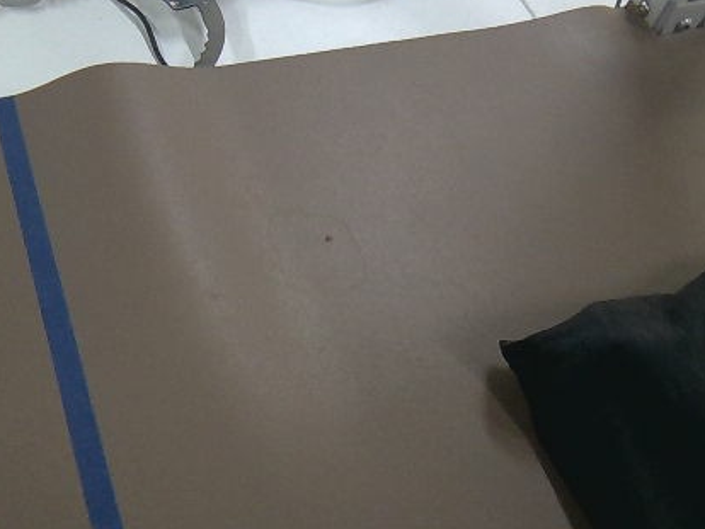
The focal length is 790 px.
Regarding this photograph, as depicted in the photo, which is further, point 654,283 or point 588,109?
point 588,109

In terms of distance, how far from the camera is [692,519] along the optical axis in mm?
311

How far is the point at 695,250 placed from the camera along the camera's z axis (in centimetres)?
39.6

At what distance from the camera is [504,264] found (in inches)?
14.58

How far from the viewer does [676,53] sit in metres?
0.48

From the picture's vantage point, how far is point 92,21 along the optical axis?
1.832ft

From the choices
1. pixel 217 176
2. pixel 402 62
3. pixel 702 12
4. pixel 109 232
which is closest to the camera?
pixel 109 232

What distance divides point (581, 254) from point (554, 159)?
0.195 feet

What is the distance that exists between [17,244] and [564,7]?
1.653ft

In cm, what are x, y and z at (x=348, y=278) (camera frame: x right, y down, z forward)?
(-0.2, 0.6, 35.1)

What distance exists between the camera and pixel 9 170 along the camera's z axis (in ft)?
1.15

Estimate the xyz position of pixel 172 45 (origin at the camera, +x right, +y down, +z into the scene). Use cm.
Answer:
(-12.5, -15.3, 55.9)

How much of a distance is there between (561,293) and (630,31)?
203 mm

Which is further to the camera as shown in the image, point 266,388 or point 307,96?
point 307,96

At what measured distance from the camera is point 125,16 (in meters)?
0.57

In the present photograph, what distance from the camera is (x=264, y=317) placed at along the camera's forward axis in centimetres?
33.3

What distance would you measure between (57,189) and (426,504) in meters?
0.21

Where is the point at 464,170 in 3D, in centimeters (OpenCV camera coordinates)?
(5.6, -4.7, 39.8)

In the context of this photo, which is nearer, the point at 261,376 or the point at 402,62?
the point at 261,376

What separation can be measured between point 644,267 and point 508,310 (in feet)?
0.26

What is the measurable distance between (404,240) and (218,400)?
116 mm

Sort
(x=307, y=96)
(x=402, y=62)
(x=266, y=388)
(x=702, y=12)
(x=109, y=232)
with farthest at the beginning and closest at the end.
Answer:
(x=702, y=12) → (x=402, y=62) → (x=307, y=96) → (x=109, y=232) → (x=266, y=388)

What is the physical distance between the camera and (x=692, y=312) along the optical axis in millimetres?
367
